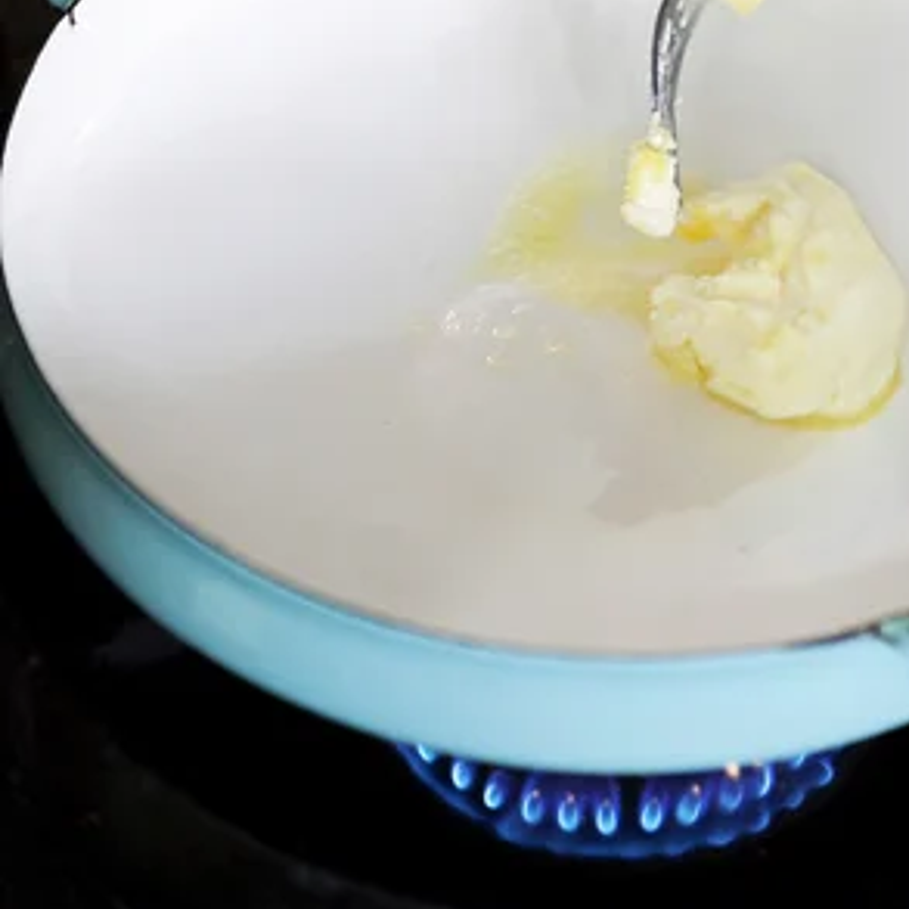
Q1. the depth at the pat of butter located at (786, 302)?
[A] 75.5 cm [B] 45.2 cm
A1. [A]

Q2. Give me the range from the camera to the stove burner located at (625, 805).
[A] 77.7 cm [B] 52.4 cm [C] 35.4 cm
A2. [A]

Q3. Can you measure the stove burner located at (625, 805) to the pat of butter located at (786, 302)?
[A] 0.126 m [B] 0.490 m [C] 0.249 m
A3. [A]

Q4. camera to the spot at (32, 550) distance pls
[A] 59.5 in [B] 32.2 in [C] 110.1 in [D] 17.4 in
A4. [B]

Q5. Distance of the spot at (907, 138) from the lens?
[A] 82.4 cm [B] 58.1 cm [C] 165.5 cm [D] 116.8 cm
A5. [A]

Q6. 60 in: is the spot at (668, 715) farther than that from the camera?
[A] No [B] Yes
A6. [A]

